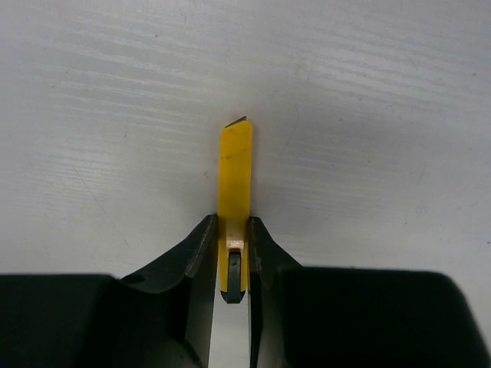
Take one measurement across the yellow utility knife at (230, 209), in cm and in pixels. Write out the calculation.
Real size ≈ 1.4 cm
Opposite edges: (218, 209), (248, 210)
Size in the image = sqrt((248 - 218)^2 + (210 - 209)^2) = 30 px
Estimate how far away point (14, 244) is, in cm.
15.1
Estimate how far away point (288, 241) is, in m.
0.155
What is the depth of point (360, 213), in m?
0.150
